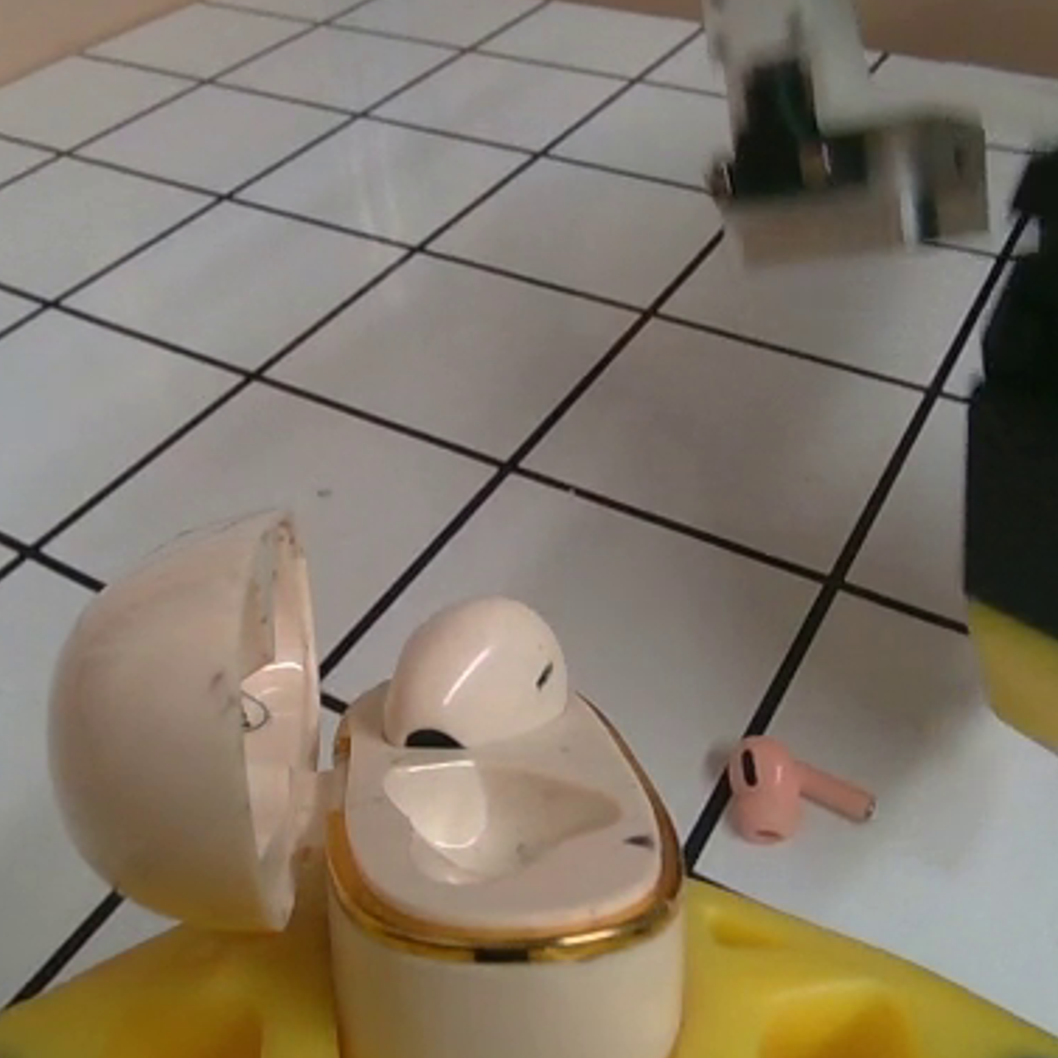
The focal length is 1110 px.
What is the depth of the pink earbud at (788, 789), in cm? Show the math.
Physical size: about 2.9 cm
Edges: (733, 789), (862, 789)
Size in the image = 862 - 733 = 129 px
Depth = focal length * physical size / size in the image = 1110 * 2.9 / 129 = 25.0 cm
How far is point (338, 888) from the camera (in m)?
0.07
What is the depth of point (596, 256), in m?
0.43
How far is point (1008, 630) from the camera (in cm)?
18.6
